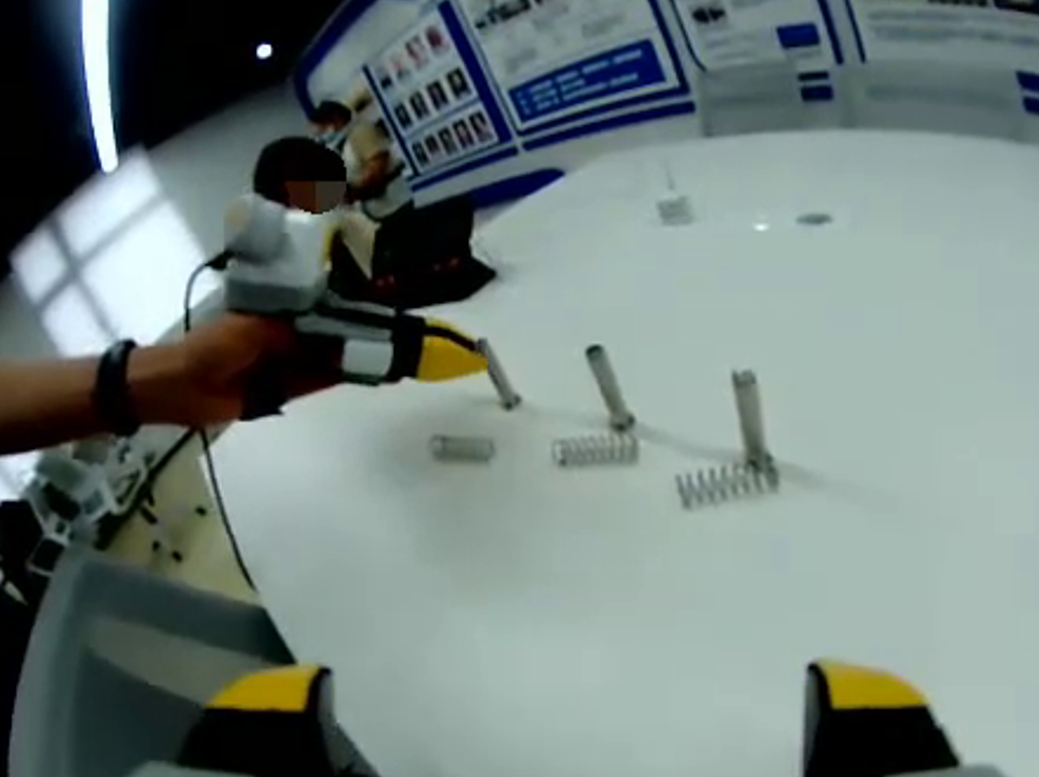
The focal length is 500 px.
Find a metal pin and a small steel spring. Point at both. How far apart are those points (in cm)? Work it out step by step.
Metal pin: at (597, 356), depth: about 27.5 cm
Small steel spring: at (601, 446), depth: about 29.3 cm
Offset in the image plane: about 5.1 cm
Depth offset = 29.3 - 27.5 = 1.8 cm
Straight-line distance = sqrt(offset in the image plane^2 + depth offset^2) = sqrt(5.1^2 + 1.8^2) = 5.4 cm
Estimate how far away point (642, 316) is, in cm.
40.8
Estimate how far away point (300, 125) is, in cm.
347.2
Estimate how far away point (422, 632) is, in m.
0.24
